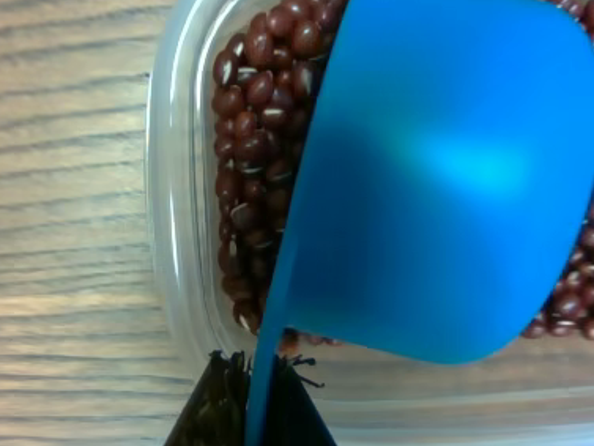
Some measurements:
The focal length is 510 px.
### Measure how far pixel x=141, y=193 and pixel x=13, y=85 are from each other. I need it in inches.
2.1 in

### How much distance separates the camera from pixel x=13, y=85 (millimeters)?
156 mm

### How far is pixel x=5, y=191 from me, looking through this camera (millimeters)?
160 mm

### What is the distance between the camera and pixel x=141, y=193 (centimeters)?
16.5 cm

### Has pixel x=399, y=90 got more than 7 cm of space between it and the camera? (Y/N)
Y

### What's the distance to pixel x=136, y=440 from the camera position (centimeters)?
17.7 cm

